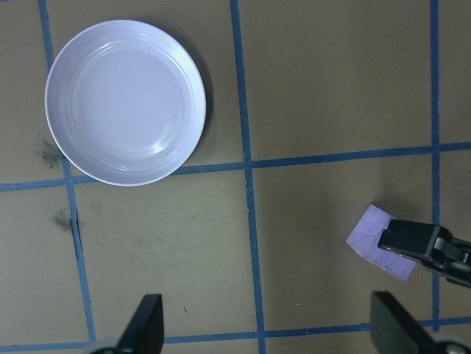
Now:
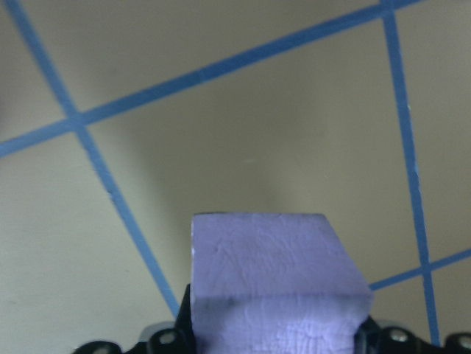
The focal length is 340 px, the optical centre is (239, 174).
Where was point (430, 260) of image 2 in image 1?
[440, 316]
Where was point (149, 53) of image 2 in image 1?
[298, 140]
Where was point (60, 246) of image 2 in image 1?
[209, 233]
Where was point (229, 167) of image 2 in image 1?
[322, 213]
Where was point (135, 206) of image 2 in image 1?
[261, 221]
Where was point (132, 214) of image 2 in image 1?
[257, 225]
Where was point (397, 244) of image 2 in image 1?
[417, 297]
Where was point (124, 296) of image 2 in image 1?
[232, 278]
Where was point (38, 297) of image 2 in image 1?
[182, 262]
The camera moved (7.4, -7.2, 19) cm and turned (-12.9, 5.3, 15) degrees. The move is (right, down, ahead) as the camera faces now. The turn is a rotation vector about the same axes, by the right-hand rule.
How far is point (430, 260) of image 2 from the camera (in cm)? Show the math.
Same point in image 1: (440, 316)
Lens distortion: small
Corrected for the turn = (440, 316) rotated by (12.9, -5.3, -15) degrees = (409, 182)
Parallax in y = 182 - 260 = -78 px
Pixels from centre = 182 - 174 = 8 px
Depth = (focal length * move down - pixels from centre * move ahead) / parallax = (340 * (-7.2) - 8 * 19) / (-78) = (-2448 - 152) / (-78) = -2600 / (-78) = 33.3 cm
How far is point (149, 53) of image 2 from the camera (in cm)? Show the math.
Same point in image 1: (298, 140)
Lens distortion: small
Corrected for the turn = (298, 140) rotated by (12.9, -5.3, -15) degrees = (247, 50)
Parallax in x = 247 - 149 = 98 px
Pixels from centre = 247 - 239 = 8 px
Depth = (focal length * move right - pixels from centre * move ahead) / parallax = (340 * 7.4 - 8 * 19) / 98 = (2516 - 152) / 98 = 2364 / 98 = 24.1 cm
